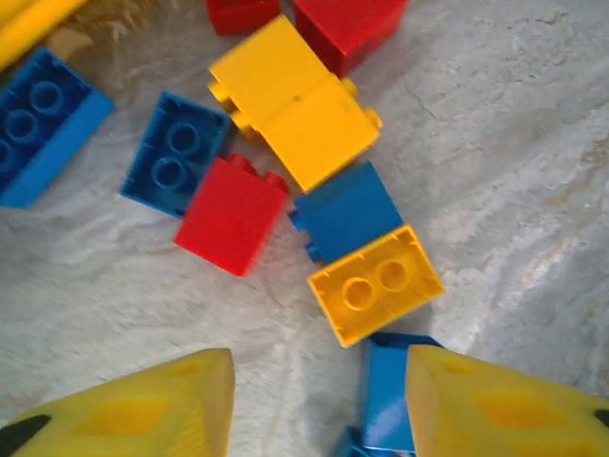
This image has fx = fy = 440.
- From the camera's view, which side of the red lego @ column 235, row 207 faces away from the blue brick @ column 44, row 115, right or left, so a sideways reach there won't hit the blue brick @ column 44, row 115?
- Right
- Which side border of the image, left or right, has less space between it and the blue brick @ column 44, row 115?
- Left
